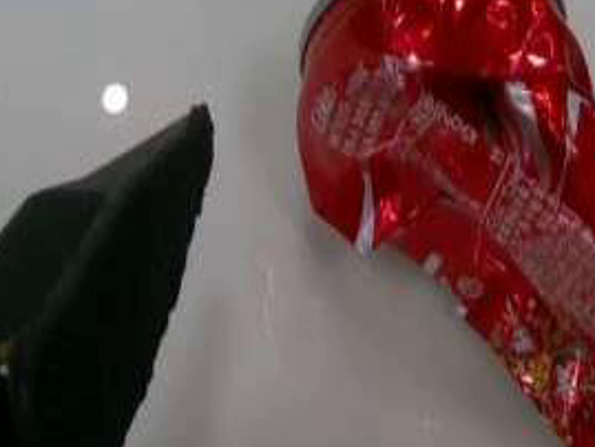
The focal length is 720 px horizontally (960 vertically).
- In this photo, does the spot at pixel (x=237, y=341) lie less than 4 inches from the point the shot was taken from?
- no
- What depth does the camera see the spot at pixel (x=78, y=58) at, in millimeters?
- 160 millimeters
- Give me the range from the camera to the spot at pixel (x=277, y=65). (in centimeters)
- 16.7 centimeters
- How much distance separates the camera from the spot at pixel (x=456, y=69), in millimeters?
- 115 millimeters
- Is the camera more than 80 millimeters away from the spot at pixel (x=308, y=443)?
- yes
